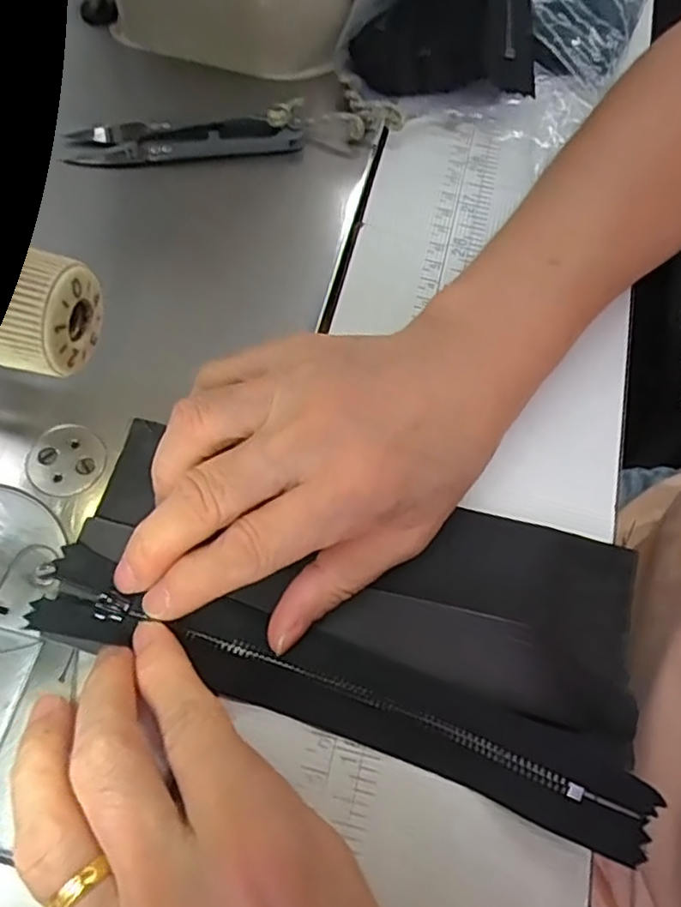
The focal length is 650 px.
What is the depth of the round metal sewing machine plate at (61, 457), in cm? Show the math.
Edges: (25, 460), (106, 460)
True size ~ 2.9 cm
Size in pixels = 106 - 25 = 81 px
Depth = focal length * true size / size in pixels = 650 * 2.9 / 81 = 23.3 cm
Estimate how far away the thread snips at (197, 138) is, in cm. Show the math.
Edges: (60, 151), (302, 129)
True size ~ 10.9 cm
Size in pixels = sqrt((302 - 60)**2 + (151 - 129)**2) = 243 px
Depth = focal length * true size / size in pixels = 650 * 10.9 / 243 = 29.2 cm
